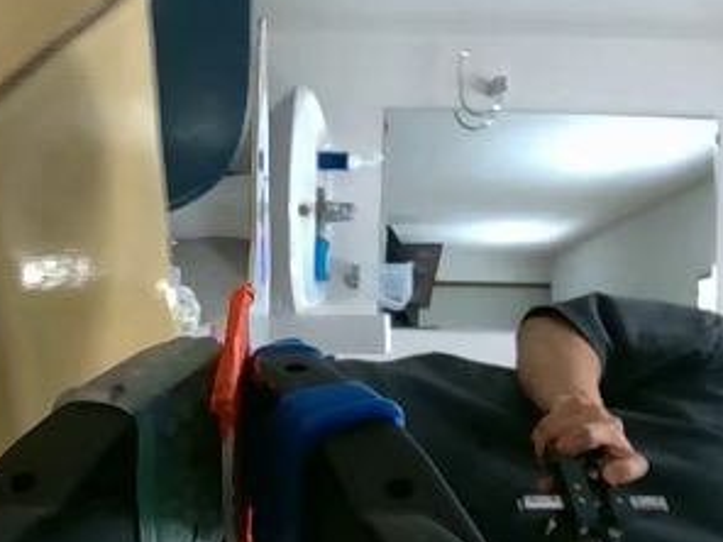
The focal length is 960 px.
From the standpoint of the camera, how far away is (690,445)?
109.8 centimetres

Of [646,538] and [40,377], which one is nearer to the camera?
[40,377]

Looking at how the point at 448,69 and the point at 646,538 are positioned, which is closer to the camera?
the point at 646,538

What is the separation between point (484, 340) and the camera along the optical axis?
3.002 metres

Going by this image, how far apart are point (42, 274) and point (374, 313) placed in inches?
96.55

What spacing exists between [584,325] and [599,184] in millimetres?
1978

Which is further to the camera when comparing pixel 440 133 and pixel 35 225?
pixel 440 133

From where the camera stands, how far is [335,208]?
274.4 centimetres

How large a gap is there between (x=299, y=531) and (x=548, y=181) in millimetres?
3003

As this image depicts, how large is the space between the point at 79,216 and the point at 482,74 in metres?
2.720

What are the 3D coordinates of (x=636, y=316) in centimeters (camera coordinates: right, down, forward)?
(33.0, 5.6, 116.1)

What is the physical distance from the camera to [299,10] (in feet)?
8.944

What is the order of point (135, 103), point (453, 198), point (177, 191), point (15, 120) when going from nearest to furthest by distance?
point (15, 120)
point (135, 103)
point (177, 191)
point (453, 198)

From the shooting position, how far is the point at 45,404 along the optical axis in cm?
16.2

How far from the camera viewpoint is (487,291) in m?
3.178

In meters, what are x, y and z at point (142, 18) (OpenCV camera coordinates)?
(-0.048, -0.056, 0.215)

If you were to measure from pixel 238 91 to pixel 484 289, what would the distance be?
8.485 ft

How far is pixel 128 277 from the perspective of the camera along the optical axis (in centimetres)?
21.3

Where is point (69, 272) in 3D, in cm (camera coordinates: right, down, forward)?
(-5.3, 0.0, 17.2)

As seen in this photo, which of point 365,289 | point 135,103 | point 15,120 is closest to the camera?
point 15,120

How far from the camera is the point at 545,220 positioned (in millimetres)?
3208

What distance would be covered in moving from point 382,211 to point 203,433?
9.182 feet

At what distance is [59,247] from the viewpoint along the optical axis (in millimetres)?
167
